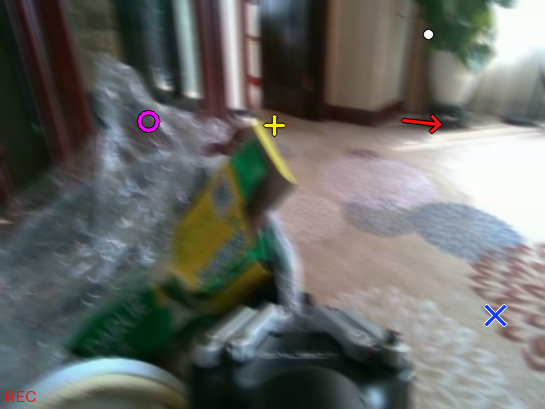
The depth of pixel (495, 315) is 0.72 m.
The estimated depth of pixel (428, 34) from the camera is 2.32 m.
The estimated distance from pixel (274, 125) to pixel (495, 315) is 1.88 m.
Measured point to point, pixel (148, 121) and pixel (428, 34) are 2.77 m apart.
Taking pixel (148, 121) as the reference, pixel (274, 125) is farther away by 2.18 m.
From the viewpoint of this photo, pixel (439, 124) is 2.14 m away.
